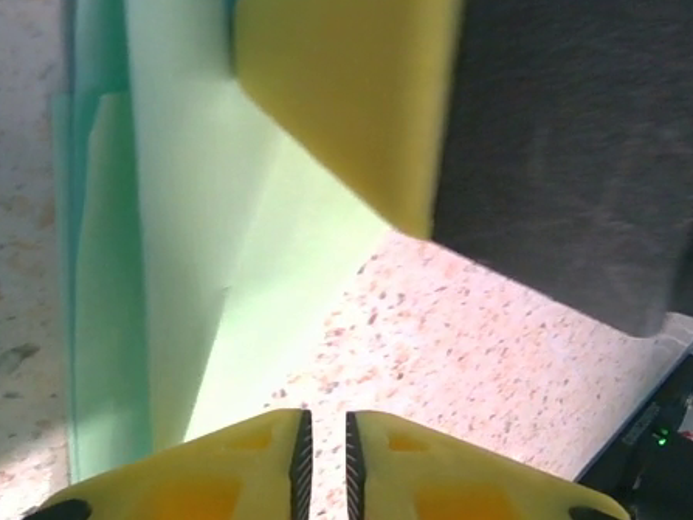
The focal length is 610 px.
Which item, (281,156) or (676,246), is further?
(281,156)

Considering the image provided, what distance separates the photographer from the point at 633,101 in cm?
6.2

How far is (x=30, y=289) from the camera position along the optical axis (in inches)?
3.21

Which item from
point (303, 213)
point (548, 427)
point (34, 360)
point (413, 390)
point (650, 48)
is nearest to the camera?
point (650, 48)

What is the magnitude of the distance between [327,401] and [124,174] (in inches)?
3.13

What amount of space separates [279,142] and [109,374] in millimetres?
47

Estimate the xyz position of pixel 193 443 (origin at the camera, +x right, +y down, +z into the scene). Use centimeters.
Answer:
(-2.0, 2.3, 7.8)

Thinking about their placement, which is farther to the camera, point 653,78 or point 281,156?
point 281,156

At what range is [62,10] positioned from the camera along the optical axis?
0.230ft

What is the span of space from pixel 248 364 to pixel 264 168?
40 millimetres

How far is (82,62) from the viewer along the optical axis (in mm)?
74

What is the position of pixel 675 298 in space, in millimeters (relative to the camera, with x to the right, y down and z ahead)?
(40, 5, 75)

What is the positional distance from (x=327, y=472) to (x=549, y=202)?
0.109 metres

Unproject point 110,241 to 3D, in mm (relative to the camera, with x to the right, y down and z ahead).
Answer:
(-35, -3, 87)

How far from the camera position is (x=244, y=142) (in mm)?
98

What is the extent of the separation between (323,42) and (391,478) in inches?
2.05

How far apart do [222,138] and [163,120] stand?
11 mm

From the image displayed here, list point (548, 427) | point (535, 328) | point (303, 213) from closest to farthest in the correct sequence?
1. point (303, 213)
2. point (535, 328)
3. point (548, 427)

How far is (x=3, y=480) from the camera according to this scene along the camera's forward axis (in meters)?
0.091

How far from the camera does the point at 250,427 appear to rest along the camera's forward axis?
0.272 feet

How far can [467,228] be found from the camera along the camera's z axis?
74mm

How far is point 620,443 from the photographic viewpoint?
1.273 feet

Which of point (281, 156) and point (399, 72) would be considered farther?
point (281, 156)
